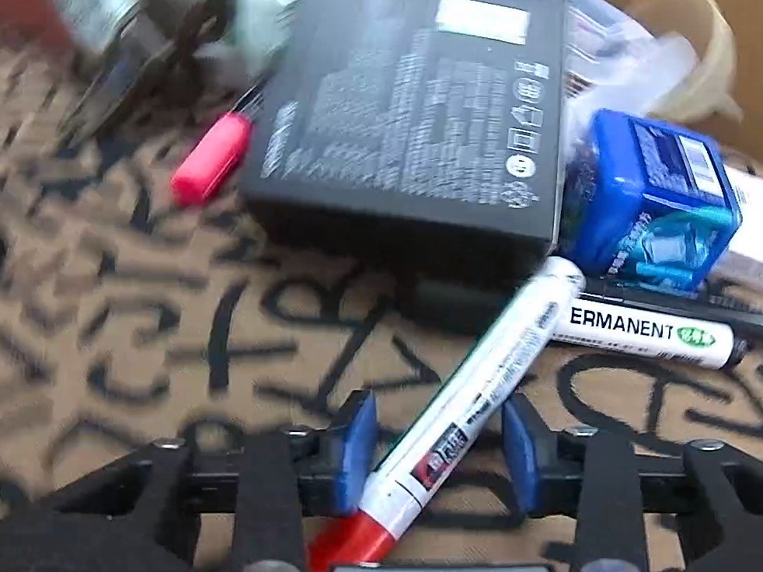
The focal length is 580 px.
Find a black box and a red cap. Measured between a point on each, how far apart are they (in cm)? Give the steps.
Black box: at (417, 113), depth ≈ 18.1 cm
Red cap: at (356, 539), depth ≈ 11.3 cm
Gap in the image plane ≈ 10.8 cm
Depth gap = 18.1 - 11.3 = 6.8 cm
Total distance = sqrt(gap in the image plane^2 + depth gap^2) = sqrt(10.8^2 + 6.8^2) = 12.8 cm
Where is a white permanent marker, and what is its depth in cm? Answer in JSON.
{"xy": [650, 338], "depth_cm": 19.7}
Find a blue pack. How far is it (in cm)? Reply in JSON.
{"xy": [650, 199], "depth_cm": 18.9}
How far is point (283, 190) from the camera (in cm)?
17.2
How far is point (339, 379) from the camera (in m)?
0.175
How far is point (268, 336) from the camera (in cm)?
18.0
